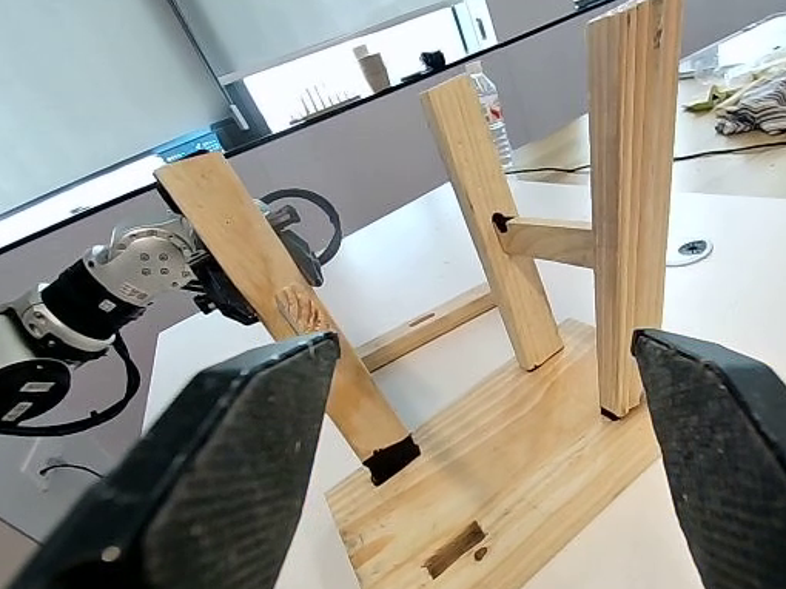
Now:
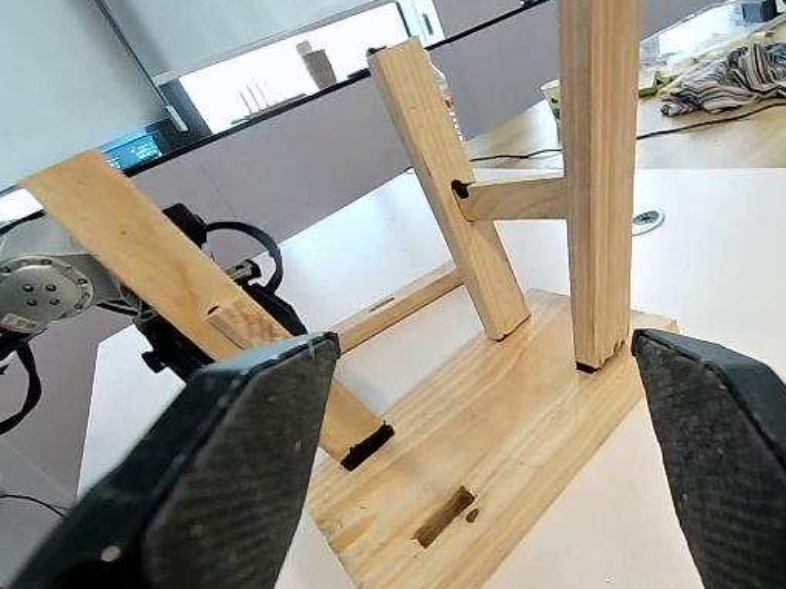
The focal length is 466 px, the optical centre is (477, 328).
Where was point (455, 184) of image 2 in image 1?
[496, 217]
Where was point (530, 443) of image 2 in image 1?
[550, 482]
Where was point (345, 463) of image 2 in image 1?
[373, 477]
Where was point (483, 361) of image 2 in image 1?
[512, 390]
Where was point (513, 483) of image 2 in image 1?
[530, 523]
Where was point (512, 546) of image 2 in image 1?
[524, 587]
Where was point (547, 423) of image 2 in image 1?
[569, 463]
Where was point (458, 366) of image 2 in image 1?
[485, 391]
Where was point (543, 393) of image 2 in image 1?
[567, 431]
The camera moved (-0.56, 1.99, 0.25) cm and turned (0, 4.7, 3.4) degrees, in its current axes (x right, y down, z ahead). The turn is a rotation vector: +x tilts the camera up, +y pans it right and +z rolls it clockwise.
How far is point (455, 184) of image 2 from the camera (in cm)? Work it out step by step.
Same point in image 1: (496, 217)
Lens distortion: small
Without the rotation = (496, 217) rotated by (0, -4.7, -3.4) degrees = (451, 217)
Parallax in y = 217 - 184 = 33 px
Pixels from centre = 217 - 328 = -111 px
Depth = (focal length · move down - pixels from centre · move ahead) / parallax = (466 · 1.99 - (-111) · 0.25) / 33 = (927.34 - (-27.75)) / 33 = 955.09 / 33 = 28.9 cm
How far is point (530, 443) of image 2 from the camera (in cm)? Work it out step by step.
Same point in image 1: (550, 482)
Lens distortion: small
Without the rotation = (550, 482) rotated by (0, -4.7, -3.4) degrees = (520, 477)
Parallax in y = 477 - 443 = 34 px
Pixels from centre = 477 - 328 = 149 px
Depth = (focal length · move down - pixels from centre · move ahead) / parallax = (466 · 1.99 - 149 · 0.25) / 34 = (927.34 - 37.25) / 34 = 890.09 / 34 = 26.2 cm
